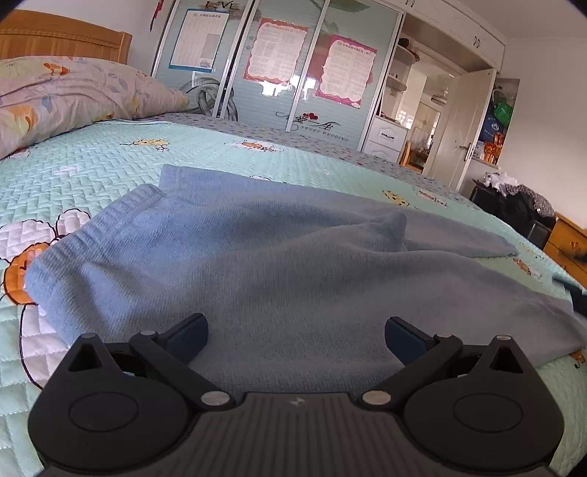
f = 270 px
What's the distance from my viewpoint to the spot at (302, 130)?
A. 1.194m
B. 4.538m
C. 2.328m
C
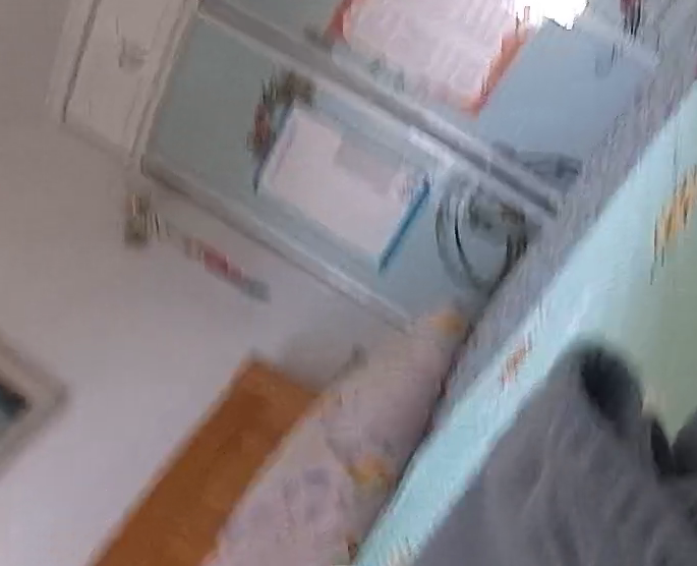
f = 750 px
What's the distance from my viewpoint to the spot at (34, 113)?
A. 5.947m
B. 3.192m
B
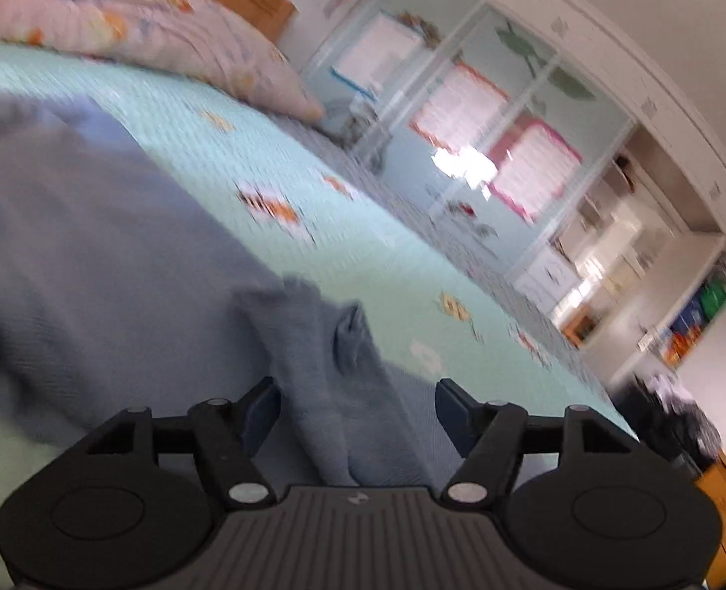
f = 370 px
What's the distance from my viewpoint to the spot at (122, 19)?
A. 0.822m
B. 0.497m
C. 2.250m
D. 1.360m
B
